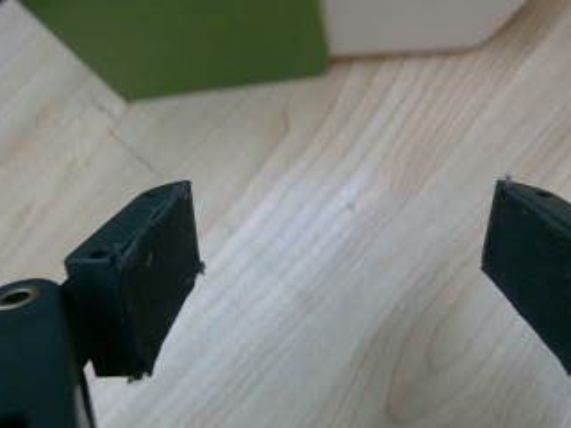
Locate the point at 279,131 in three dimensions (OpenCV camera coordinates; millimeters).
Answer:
(-3, -42, 194)

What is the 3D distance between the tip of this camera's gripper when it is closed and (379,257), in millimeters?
44

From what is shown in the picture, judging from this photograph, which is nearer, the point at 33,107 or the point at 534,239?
the point at 534,239

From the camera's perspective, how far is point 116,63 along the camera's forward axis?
213 millimetres

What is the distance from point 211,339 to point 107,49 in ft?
0.512

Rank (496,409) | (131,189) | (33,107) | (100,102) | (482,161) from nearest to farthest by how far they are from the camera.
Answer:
(496,409), (482,161), (131,189), (100,102), (33,107)

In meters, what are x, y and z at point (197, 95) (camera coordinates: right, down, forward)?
(-0.050, -0.068, 0.225)

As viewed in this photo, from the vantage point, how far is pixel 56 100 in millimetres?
271

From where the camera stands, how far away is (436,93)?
6.77 inches

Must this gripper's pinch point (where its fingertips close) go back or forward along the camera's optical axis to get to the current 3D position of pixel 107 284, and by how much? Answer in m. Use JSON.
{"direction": "back", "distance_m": 0.042}

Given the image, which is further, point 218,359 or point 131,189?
point 131,189

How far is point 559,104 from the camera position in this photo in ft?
0.493

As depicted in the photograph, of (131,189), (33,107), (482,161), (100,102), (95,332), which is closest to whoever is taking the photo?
(95,332)

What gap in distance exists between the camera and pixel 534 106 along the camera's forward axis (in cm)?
15.3

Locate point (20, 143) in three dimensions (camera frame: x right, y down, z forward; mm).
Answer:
(-172, -46, 263)

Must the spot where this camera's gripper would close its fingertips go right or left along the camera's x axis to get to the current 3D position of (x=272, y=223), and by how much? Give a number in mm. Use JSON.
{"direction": "left", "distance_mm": 24}

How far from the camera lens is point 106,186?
218 mm

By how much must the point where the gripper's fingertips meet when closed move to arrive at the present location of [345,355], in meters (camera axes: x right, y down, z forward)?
(0.003, 0.045, 0.028)

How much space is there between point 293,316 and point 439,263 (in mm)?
60

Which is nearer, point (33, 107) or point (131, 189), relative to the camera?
point (131, 189)

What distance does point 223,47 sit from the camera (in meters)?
0.193

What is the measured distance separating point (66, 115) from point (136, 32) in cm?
9.9

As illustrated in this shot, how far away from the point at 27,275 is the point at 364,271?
17.4cm

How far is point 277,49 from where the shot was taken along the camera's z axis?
190 mm

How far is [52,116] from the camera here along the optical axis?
26.4 centimetres

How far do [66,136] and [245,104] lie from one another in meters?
0.122
